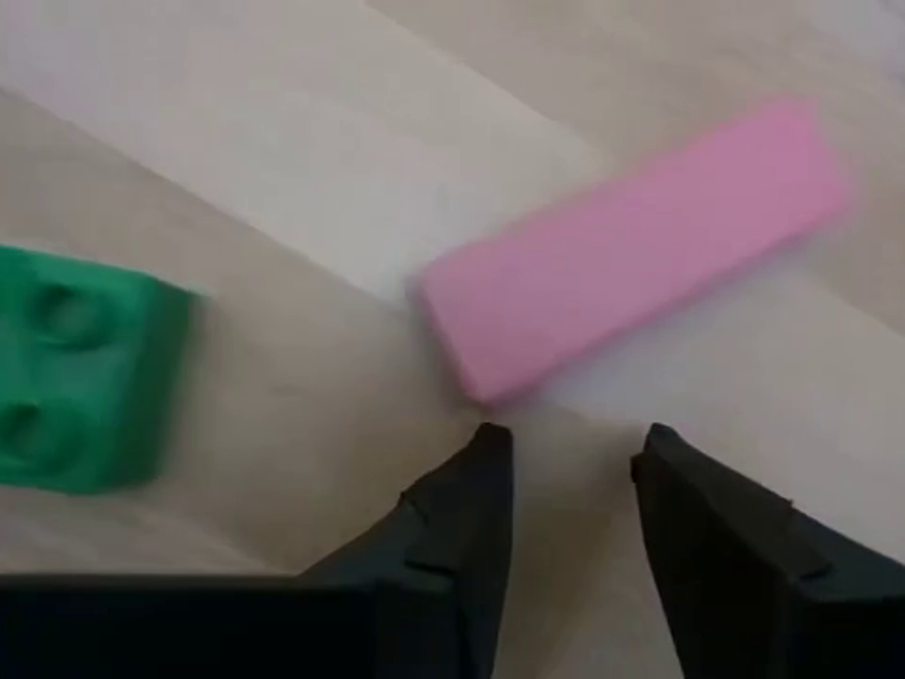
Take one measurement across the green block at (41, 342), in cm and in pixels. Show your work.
True size: about 2.9 cm
Opposite edges: (18, 483), (56, 258)
Size in the image = sqrt((56 - 18)^2 + (483 - 258)^2) = 228 px
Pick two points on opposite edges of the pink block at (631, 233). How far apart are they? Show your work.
True size: about 2.3 cm
Opposite edges: (608, 183), (666, 307)
Size in the image = sqrt((666 - 608)^2 + (307 - 183)^2) = 137 px
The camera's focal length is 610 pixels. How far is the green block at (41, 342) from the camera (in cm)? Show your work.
Distance from the camera = focal length * true size / size in the image = 610 * 2.9 / 228 = 7.8 cm
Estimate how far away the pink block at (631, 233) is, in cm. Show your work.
Distance from the camera = focal length * true size / size in the image = 610 * 2.3 / 137 = 10.2 cm
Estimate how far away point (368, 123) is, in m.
0.10
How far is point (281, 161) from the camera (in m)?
0.10
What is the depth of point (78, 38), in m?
0.10
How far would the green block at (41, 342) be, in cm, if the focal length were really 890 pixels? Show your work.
Distance from the camera = focal length * true size / size in the image = 890 * 2.9 / 228 = 11.3 cm
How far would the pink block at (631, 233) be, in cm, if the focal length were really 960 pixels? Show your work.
Distance from the camera = focal length * true size / size in the image = 960 * 2.3 / 137 = 16.1 cm
